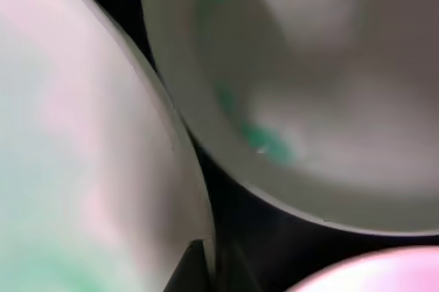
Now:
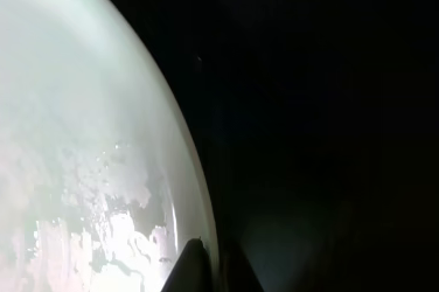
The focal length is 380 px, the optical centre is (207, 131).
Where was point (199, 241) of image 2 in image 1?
on the gripper
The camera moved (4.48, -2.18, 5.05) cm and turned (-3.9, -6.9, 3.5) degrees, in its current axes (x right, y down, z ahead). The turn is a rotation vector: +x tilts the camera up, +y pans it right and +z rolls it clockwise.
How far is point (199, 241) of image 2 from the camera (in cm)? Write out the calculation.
In image 1: it moves with the camera, so can't triangulate
Depth by eye ≈ 9.3 cm
